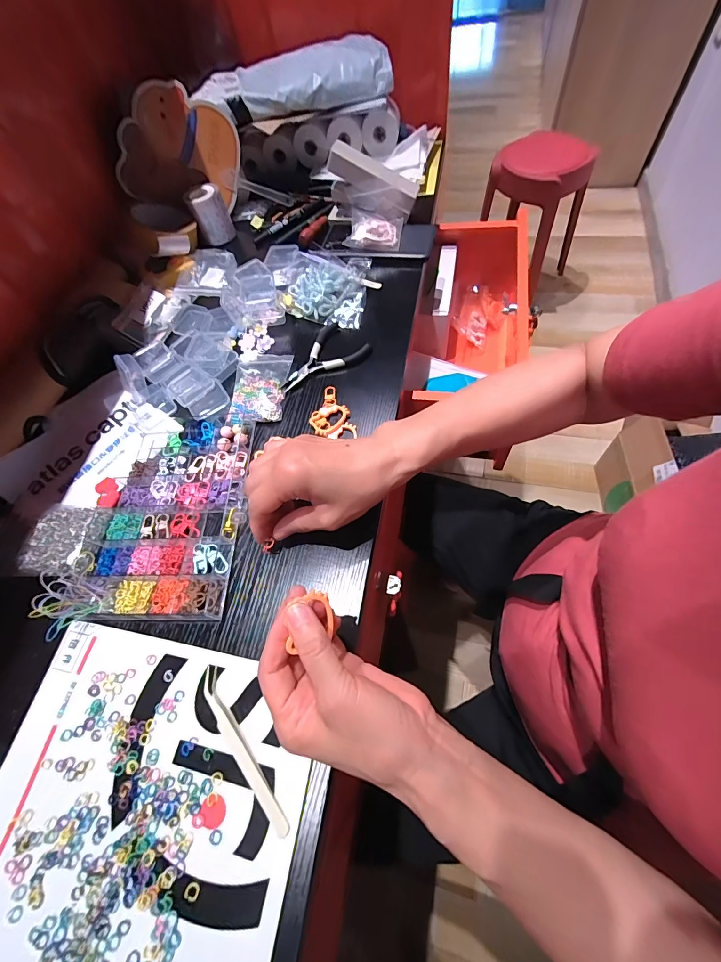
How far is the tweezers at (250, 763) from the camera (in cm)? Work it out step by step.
Edge pixels: (205, 673), (281, 838)
Real size across the line of sight ~ 13.5 cm
Size in pixels = sqrt((281 - 205)**2 + (838 - 673)**2) = 182 px
Focal length ~ 370 px
Distance from the camera = focal length * real size / size in pixels = 370 * 13.5 / 182 = 27.4 cm
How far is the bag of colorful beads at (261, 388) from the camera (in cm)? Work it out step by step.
Edge pixels: (266, 354), (254, 421)
Real size across the line of sight ~ 7.9 cm
Size in pixels = sqrt((266 - 254)**2 + (421 - 354)**2) = 68 px
Distance from the camera = focal length * real size / size in pixels = 370 * 7.9 / 68 = 43.0 cm
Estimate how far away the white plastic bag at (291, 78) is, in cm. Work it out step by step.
Edge pixels: (191, 100), (389, 54)
Real size across the line of sight ~ 30.1 cm
Size in pixels = sqrt((389 - 191)**2 + (100 - 54)**2) = 203 px
Distance from the camera = focal length * real size / size in pixels = 370 * 30.1 / 203 = 54.9 cm
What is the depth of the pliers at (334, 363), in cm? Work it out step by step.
Edge pixels: (281, 387), (372, 348)
Real size across the line of sight ~ 11.7 cm
Size in pixels = sqrt((372 - 281)**2 + (387 - 348)**2) = 99 px
Distance from the camera = focal length * real size / size in pixels = 370 * 11.7 / 99 = 43.7 cm
